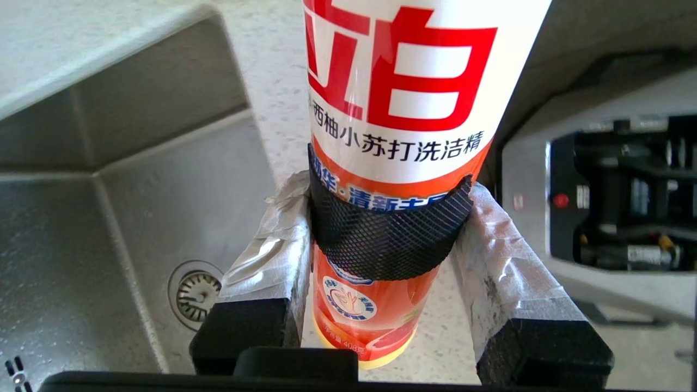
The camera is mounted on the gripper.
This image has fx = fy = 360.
Which one is deeper in the image, the spot at pixel 433,251 or the spot at pixel 489,181?
Answer:
spot at pixel 489,181
Next: the sink at 108,179 or the spot at pixel 291,286, which is closer to the camera?
Answer:
spot at pixel 291,286
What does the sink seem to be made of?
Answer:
The sink seems to be made of stainless steel.
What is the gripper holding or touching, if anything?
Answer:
The gripper is holding an orange-and-white bottle with Chinese writing on it.
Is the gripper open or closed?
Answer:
The gripper is partly open, with its fingers spread apart around an object.
Next: the spot at pixel 59,47 or the orange-and-white soap bottle at 400,109, which is closer to the camera?
Answer:
orange-and-white soap bottle at 400,109
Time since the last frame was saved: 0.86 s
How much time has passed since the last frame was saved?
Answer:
0.86 s
